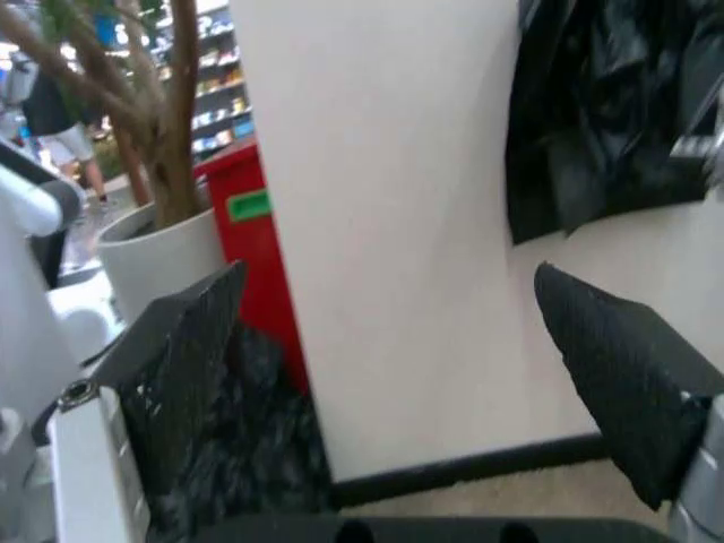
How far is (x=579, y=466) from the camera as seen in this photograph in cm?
75.3

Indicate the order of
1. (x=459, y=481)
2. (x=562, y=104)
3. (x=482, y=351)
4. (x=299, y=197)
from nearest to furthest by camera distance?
(x=562, y=104) → (x=299, y=197) → (x=482, y=351) → (x=459, y=481)

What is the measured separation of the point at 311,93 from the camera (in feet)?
1.848

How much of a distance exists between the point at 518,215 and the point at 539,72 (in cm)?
15.8

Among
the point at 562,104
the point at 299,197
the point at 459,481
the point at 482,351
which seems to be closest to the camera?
the point at 562,104

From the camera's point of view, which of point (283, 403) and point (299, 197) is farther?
point (283, 403)

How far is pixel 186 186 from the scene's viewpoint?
3.041 ft

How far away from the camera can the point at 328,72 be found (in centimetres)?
55.4

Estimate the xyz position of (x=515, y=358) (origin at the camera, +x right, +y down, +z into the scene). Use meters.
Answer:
(0.297, 0.125, 0.698)

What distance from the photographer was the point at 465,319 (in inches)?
26.57

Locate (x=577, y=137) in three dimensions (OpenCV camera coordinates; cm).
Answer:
(31.9, -14.7, 53.3)

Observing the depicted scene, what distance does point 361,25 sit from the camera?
53.4 centimetres

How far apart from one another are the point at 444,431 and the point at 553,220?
379 mm

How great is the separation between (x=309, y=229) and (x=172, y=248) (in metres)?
0.370

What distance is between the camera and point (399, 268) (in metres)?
0.647

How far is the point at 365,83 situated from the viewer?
558 mm

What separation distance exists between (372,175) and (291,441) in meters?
0.420

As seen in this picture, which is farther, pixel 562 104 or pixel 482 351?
pixel 482 351

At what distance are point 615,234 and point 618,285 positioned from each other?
0.245ft

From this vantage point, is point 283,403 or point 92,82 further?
point 92,82

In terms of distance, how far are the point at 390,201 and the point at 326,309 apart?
18.9 cm

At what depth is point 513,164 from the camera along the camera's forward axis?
0.554m

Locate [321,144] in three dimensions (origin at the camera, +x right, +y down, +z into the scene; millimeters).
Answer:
(-61, -152, 586)
